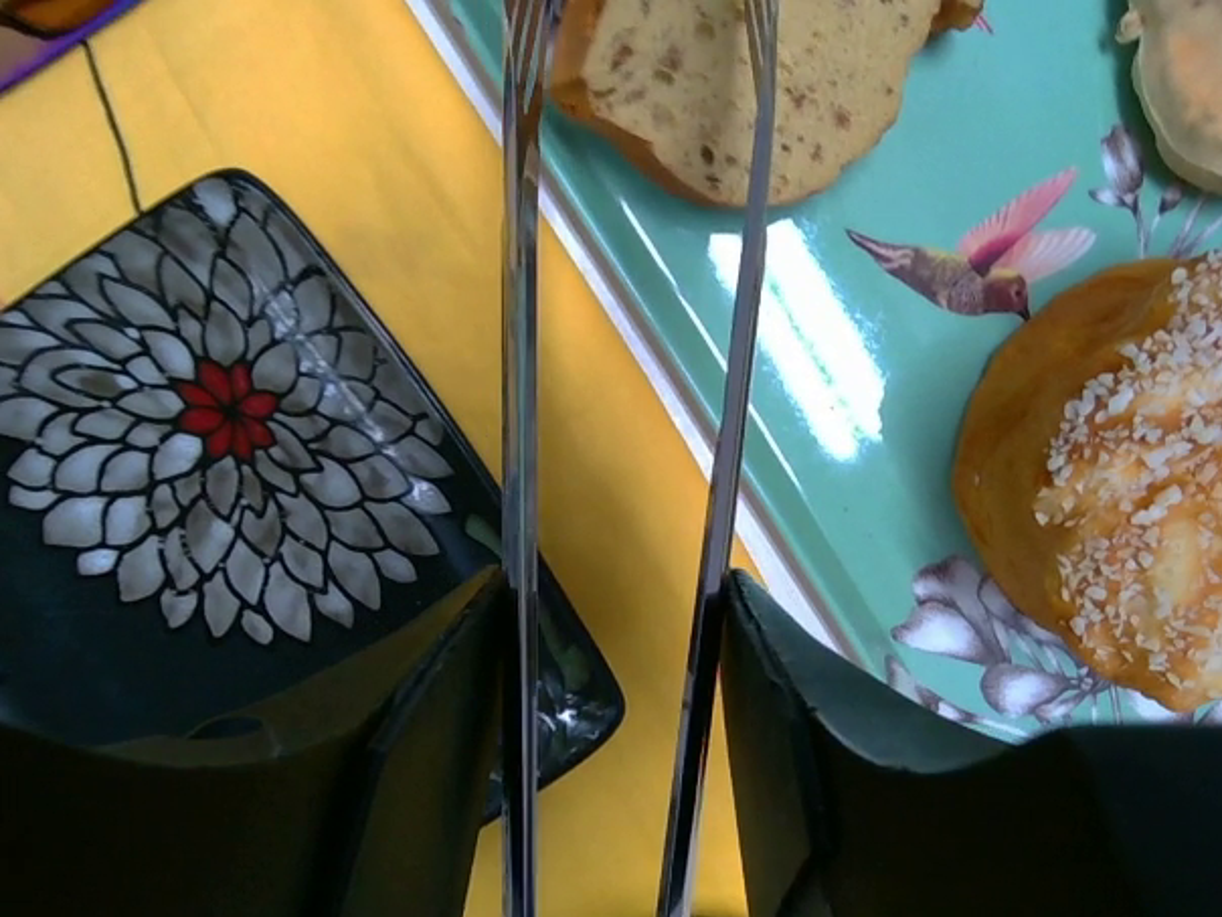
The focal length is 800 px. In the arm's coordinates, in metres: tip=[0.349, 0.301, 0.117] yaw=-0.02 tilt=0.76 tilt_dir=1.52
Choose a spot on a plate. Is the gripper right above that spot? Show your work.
Plate: pixel (245, 494)
Spot straight below the gripper: (617, 513)
Offset right in the picture ≈ -0.110 m
Offset up in the picture ≈ 0.005 m
Picture right, in the arm's axes = (cos(yaw), sin(yaw)) = (cos(-0.02), sin(-0.02)) = (1.000, -0.020)
Picture up, in the arm's axes = (-sin(yaw), cos(yaw)) = (0.020, 1.000)
Move = offset right × picture right + offset up × picture up = -0.110 × (1.000, -0.020) + 0.005 × (0.020, 1.000) = (-0.110, 0.007) m
Goal = tip + move = (0.349, 0.301) + (-0.110, 0.007) = (0.239, 0.308) m
Distance to move = √((-0.110)² + 0.007²) = 0.110 m
Lined up (within 0.02 m)? 0.110 ≥ 0.02, so no
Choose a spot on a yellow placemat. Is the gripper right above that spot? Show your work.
Yellow placemat: pixel (326, 96)
Spot straight below the gripper: (617, 513)
Offset right in the picture ≈ -0.082 m
Offset up in the picture ≈ 0.117 m
Picture right, in the arm's axes = (cos(yaw), sin(yaw)) = (cos(-0.02), sin(-0.02)) = (1.000, -0.020)
Picture up, in the arm's axes = (-sin(yaw), cos(yaw)) = (0.020, 1.000)
Move = offset right × picture right + offset up × picture up = -0.082 × (1.000, -0.020) + 0.117 × (0.020, 1.000) = (-0.080, 0.119) m
Goal = tip + move = (0.349, 0.301) + (-0.080, 0.119) = (0.269, 0.420) m
Distance to move = √((-0.080)² + 0.119²) = 0.143 m
Lined up (within 0.02 m)? 0.143 ≥ 0.02, so no
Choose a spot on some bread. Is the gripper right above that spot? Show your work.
Bread: pixel (1125, 460)
Spot straight below the gripper: (617, 513)
Offset right in the picture ≈ 0.109 m
Offset up in the picture ≈ 0.023 m
Picture right, in the arm's axes = (cos(yaw), sin(yaw)) = (cos(-0.02), sin(-0.02)) = (1.000, -0.020)
Picture up, in the arm's axes = (-sin(yaw), cos(yaw)) = (0.020, 1.000)
Move = offset right × picture right + offset up × picture up = 0.109 × (1.000, -0.020) + 0.023 × (0.020, 1.000) = (0.109, 0.021) m
Goal = tip + move = (0.349, 0.301) + (0.109, 0.021) = (0.458, 0.322) m
Distance to move = √(0.109² + 0.021²) = 0.111 m
Lined up (within 0.02 m)? 0.111 ≥ 0.02, so no
